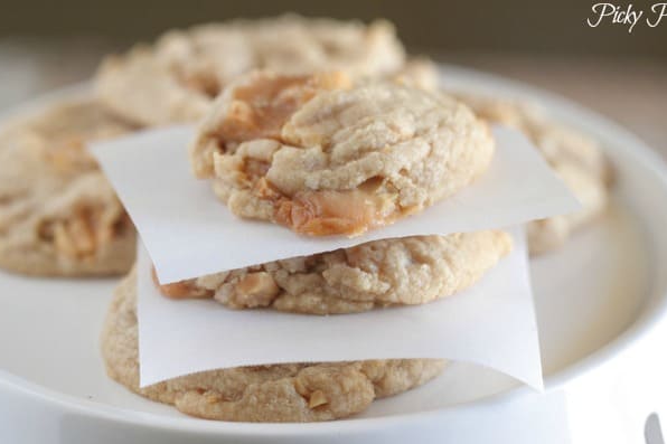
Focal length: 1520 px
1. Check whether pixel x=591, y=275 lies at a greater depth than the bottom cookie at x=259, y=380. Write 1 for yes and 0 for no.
1
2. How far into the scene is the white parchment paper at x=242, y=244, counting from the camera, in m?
0.371
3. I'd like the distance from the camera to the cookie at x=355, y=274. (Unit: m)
0.373
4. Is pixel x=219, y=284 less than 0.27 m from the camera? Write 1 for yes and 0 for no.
0
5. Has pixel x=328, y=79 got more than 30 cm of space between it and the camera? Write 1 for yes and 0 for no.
1
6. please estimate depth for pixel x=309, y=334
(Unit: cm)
37.3
